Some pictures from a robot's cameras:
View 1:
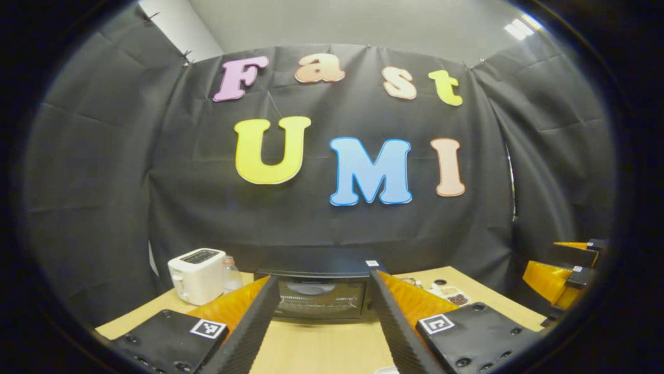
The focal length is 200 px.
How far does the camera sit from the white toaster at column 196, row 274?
approximately 0.444 m

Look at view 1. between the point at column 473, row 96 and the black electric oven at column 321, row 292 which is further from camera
the point at column 473, row 96

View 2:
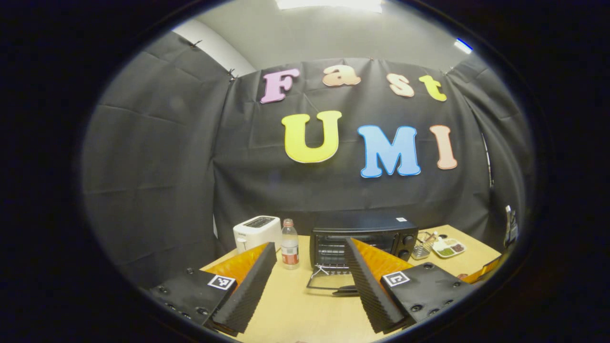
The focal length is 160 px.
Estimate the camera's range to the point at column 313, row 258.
approximately 0.456 m

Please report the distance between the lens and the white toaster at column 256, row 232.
approximately 0.504 m

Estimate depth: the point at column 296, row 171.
approximately 0.844 m

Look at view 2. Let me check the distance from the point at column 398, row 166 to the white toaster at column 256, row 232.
approximately 0.791 m

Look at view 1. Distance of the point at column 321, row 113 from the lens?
approximately 0.878 m

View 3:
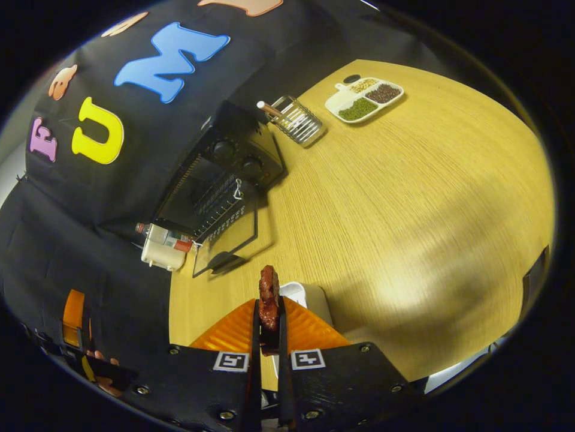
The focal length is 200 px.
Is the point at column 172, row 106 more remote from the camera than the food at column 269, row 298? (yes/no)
yes

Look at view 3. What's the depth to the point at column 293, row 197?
approximately 0.348 m

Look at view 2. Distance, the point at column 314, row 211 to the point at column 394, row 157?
approximately 0.564 m

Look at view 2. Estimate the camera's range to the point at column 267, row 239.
approximately 0.552 m

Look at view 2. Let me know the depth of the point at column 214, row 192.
approximately 0.911 m

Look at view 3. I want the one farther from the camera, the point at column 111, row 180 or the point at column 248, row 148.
the point at column 111, row 180

